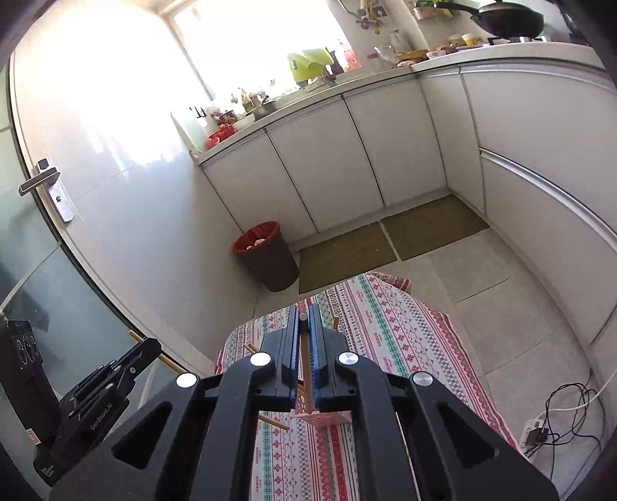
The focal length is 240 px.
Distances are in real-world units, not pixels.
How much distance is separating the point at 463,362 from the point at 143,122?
1342 millimetres

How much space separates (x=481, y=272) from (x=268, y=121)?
113.8 cm

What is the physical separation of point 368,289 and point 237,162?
91.8 centimetres

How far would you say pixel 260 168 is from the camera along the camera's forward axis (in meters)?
1.143

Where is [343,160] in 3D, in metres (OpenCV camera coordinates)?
(0.190, -0.467, 1.106)

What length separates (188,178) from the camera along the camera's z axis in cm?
100.2

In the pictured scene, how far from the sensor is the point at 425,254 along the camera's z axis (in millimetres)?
969

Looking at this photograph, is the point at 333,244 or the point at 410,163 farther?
the point at 333,244

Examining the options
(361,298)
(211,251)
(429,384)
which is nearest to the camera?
(429,384)

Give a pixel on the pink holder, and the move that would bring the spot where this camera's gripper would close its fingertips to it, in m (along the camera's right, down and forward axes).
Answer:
(320,419), offset (0.026, 0.256, 0.217)

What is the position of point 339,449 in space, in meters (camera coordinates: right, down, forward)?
(0.065, 0.358, 0.324)

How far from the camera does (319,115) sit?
3.216ft

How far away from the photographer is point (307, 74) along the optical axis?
108.9cm

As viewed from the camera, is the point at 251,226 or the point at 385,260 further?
the point at 251,226

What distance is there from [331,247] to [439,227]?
60.7cm

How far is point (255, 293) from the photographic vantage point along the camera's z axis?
1277 mm

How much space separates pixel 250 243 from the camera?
4.164ft

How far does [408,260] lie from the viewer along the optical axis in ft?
3.263
